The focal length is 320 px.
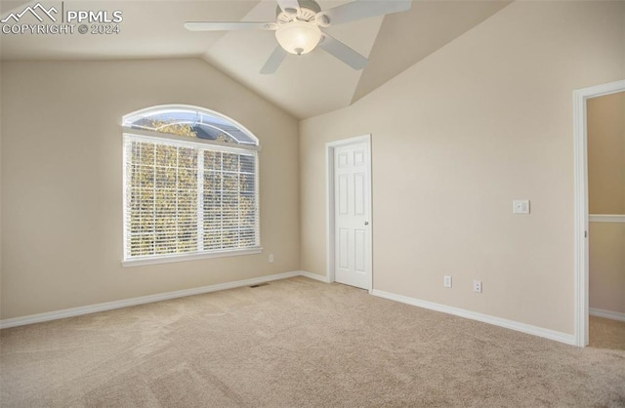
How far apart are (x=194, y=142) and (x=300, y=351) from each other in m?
3.10

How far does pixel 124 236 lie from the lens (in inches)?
153

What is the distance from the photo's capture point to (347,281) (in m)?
4.89

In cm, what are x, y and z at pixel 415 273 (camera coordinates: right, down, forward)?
(124, 84, 390)

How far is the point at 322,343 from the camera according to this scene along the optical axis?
2828mm

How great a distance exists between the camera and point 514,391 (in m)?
2.06

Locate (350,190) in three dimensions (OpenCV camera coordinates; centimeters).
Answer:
(56, -20, 484)

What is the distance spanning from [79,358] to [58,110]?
2557 millimetres

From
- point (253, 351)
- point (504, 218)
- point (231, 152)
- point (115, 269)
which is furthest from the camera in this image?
point (231, 152)

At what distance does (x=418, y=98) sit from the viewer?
387 cm

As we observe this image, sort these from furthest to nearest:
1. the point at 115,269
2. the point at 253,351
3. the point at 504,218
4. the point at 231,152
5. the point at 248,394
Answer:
1. the point at 231,152
2. the point at 115,269
3. the point at 504,218
4. the point at 253,351
5. the point at 248,394

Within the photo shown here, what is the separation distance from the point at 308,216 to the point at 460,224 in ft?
8.41

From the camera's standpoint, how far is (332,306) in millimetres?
3879

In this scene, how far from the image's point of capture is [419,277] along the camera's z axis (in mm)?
3859

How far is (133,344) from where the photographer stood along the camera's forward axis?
2.83 metres

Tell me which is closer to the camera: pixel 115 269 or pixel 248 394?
pixel 248 394

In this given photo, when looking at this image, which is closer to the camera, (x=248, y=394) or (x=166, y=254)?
(x=248, y=394)

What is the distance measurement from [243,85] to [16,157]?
9.45 feet

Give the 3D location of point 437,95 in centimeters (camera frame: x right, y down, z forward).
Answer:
(142, -124, 368)

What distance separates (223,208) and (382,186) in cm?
229

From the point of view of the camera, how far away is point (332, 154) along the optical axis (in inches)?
201

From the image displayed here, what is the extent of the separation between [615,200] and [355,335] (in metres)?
3.09

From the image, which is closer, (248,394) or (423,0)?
(248,394)
